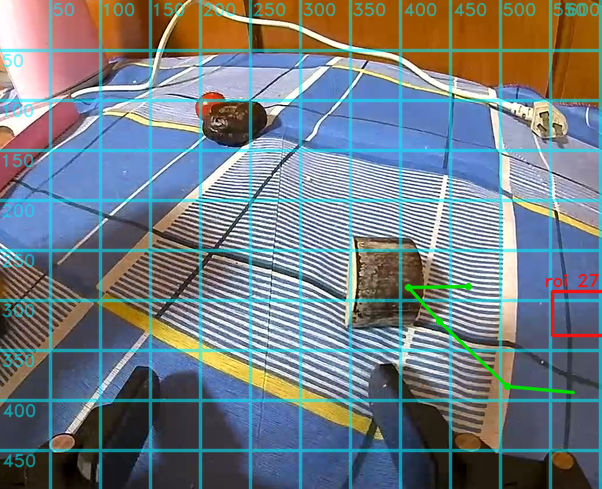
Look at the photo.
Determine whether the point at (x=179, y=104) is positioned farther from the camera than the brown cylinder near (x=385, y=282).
yes
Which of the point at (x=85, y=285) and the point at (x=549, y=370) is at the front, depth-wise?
The point at (x=549, y=370), I think.
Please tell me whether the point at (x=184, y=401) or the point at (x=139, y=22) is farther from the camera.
The farther one is the point at (x=139, y=22).
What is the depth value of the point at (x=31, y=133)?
Estimated at 24.2cm.
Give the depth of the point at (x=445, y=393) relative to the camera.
The depth is 11.0cm.
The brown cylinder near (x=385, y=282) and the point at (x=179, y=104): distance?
My estimate is 26.8cm.
